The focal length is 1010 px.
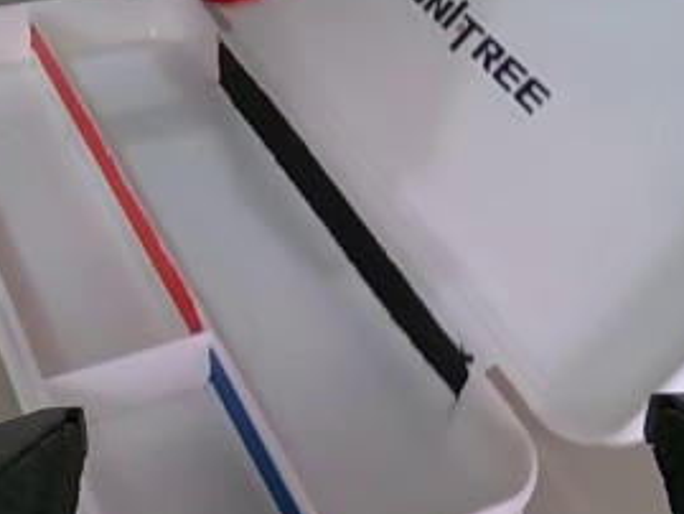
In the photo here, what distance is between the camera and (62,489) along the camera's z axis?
93mm

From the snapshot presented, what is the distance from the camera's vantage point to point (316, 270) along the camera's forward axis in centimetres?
25.1

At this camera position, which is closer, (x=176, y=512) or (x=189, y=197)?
(x=176, y=512)

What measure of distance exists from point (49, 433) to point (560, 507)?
0.143 metres

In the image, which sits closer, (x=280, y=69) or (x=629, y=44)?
(x=629, y=44)

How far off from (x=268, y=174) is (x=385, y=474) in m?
0.100

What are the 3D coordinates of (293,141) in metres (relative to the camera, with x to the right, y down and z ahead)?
(-0.013, -0.030, 0.266)

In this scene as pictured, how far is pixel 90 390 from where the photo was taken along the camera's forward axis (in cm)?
20.2

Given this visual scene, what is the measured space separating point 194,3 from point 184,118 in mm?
41

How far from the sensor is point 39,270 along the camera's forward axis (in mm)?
239

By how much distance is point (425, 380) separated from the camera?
0.229 m

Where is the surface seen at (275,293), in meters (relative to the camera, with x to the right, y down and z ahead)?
(-0.016, 0.009, 0.245)

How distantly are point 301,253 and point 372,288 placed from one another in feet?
0.073

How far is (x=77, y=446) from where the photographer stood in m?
0.100

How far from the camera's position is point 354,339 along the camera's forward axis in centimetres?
23.6

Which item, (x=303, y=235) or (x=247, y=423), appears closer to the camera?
(x=247, y=423)

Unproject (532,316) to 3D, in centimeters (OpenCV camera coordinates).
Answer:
(4.0, 1.3, 21.4)

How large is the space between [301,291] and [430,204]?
37mm

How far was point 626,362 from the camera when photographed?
194mm

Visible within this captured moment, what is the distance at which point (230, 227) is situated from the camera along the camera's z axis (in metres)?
0.260
